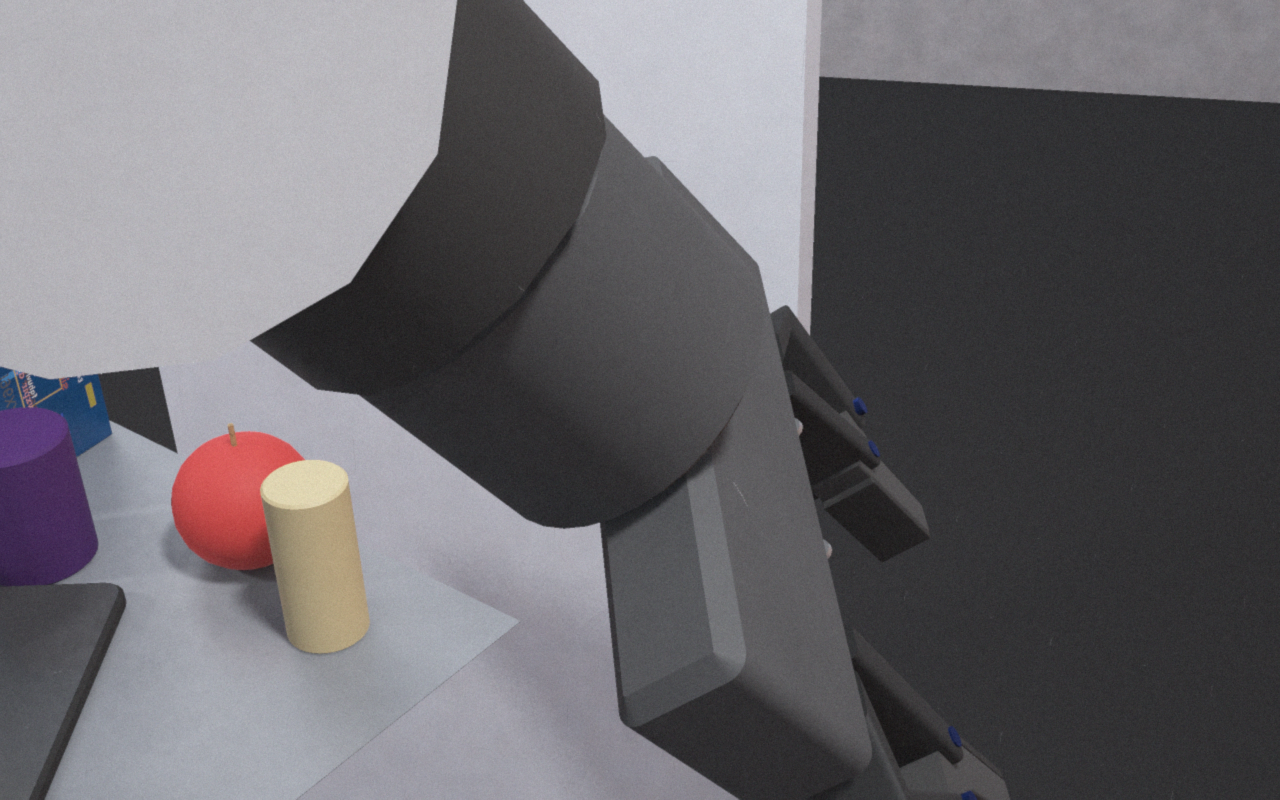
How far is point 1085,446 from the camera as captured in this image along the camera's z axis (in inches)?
90.01

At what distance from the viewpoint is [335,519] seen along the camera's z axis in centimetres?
57.2

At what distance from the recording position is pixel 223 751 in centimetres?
55.4

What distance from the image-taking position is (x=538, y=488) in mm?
258

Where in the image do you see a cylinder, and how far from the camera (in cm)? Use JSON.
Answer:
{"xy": [316, 555], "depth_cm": 57.4}

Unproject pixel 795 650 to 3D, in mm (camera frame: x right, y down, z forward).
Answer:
(26, 43, 254)

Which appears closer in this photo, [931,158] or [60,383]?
[60,383]

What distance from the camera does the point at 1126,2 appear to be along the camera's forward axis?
352.1 centimetres

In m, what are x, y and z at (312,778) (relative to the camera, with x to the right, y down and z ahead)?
(-0.119, 0.137, 0.541)

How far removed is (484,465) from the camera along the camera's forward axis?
25.5 cm

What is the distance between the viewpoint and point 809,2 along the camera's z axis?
0.811m

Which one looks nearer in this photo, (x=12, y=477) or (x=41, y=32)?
(x=41, y=32)

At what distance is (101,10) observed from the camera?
0.168 metres

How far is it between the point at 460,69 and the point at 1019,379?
2.347 m

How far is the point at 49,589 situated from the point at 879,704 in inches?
17.50

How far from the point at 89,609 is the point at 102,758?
83 millimetres

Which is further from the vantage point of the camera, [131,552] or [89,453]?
[89,453]

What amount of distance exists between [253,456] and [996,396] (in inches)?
76.44
